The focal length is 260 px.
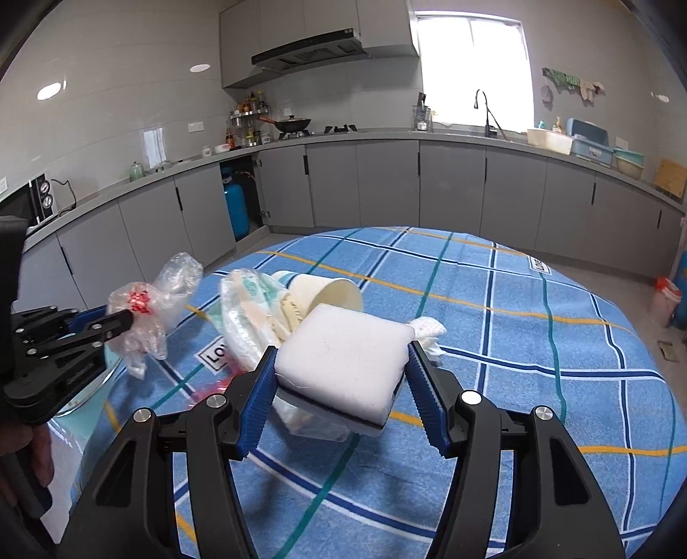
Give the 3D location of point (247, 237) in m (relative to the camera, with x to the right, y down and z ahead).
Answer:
(-0.763, -0.370, 2.069)

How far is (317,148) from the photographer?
172.9cm

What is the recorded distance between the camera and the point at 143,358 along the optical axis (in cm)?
18.2

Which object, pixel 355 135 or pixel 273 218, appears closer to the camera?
pixel 355 135

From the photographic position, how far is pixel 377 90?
181.2 centimetres

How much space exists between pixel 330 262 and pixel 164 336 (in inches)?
9.72

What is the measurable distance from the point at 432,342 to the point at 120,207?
150.2 cm

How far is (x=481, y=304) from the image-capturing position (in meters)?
0.273

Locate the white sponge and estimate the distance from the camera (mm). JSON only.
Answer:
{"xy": [344, 357], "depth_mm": 111}

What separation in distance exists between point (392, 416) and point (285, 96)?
9.098 ft

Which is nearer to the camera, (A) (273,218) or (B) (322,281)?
(B) (322,281)

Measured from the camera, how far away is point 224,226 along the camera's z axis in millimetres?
1763

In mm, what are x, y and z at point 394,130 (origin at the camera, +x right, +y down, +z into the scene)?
(460, -1283, 1947)

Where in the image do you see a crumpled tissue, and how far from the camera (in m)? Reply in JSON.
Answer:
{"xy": [425, 331], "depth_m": 0.207}

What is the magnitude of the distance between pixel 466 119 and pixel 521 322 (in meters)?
2.149

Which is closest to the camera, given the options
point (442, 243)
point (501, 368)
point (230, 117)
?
point (501, 368)

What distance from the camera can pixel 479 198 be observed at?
1.493 m

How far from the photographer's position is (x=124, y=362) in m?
0.167

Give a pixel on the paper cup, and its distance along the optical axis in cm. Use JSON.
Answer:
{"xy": [326, 293], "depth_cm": 21.6}

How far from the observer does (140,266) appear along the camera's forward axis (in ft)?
3.848
